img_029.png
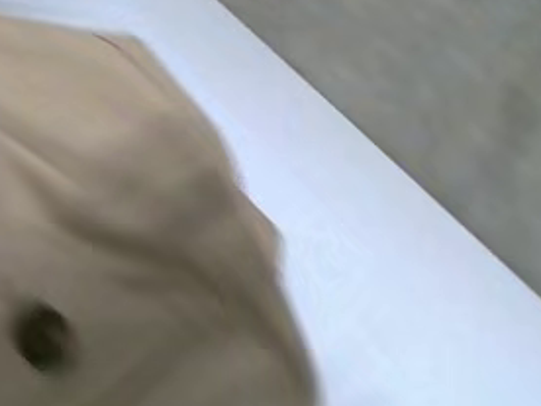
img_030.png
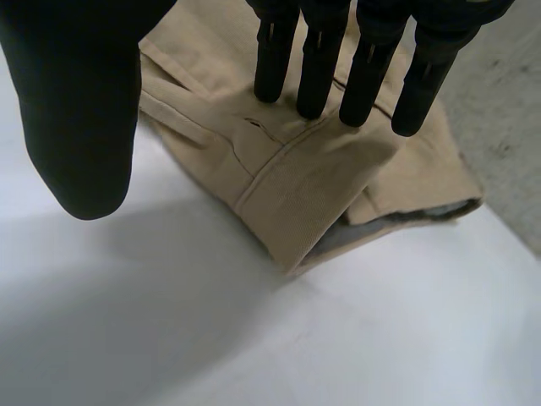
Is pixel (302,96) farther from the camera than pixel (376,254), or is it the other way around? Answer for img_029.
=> Pixel (302,96)
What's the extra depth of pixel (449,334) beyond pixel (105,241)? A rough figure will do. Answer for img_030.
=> Approx. 100 mm
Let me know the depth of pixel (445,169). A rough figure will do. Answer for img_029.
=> Approx. 725 mm
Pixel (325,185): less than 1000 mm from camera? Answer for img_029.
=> Yes
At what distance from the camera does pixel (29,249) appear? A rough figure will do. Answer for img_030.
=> Approx. 165 mm
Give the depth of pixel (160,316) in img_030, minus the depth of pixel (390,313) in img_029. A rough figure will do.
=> -345 mm
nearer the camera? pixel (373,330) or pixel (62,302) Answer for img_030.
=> Pixel (62,302)
